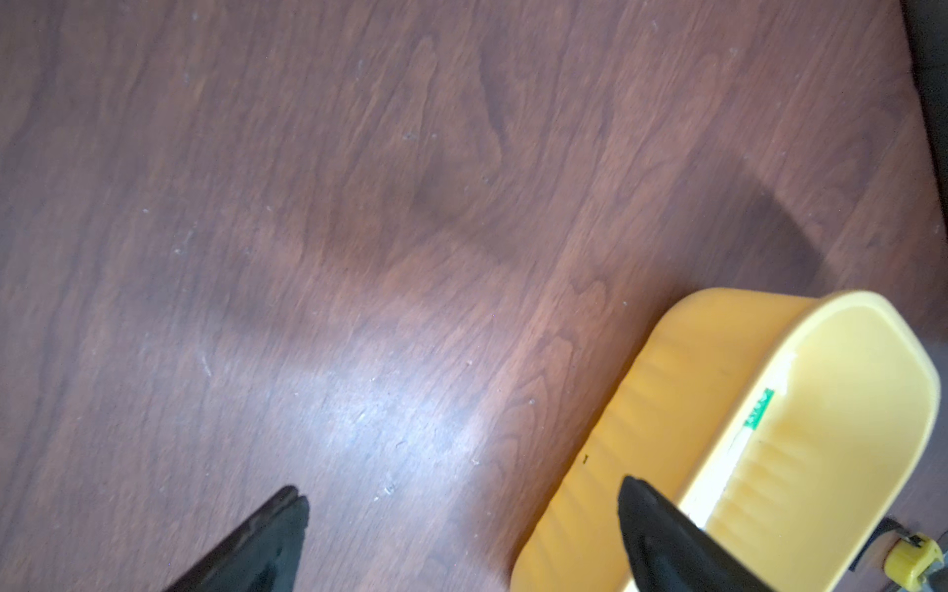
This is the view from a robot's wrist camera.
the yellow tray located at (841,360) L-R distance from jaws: Right by 0.215 m
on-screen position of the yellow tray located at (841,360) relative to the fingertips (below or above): Above
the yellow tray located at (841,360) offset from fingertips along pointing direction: 0.093 m
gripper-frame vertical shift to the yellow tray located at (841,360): Down by 0.028 m
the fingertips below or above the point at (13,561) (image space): Above
